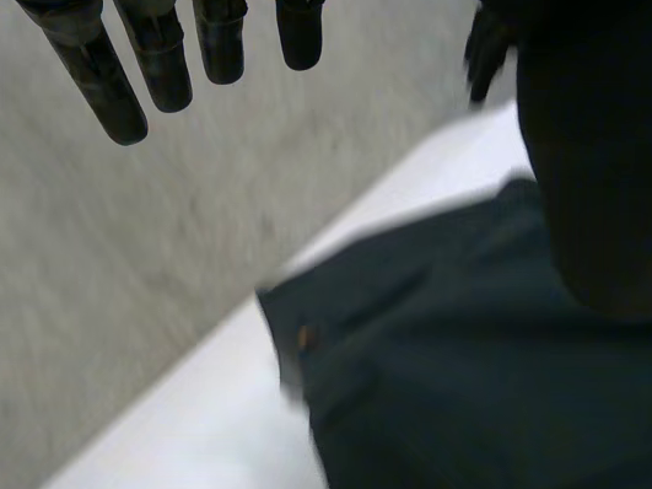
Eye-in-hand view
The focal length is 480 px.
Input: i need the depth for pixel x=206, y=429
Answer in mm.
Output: Close to 473 millimeters.
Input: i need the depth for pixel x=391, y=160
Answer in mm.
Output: Close to 932 millimeters.
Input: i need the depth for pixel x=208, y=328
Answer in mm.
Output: Close to 704 millimeters.
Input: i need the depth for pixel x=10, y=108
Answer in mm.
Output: Close to 572 millimeters.
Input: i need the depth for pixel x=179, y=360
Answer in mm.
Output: Close to 676 millimeters.
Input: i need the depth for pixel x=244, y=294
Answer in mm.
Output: Close to 740 millimeters.
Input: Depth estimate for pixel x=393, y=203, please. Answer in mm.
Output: Maybe 740 millimeters.
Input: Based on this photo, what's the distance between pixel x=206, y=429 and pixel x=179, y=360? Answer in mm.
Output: approx 222 millimeters
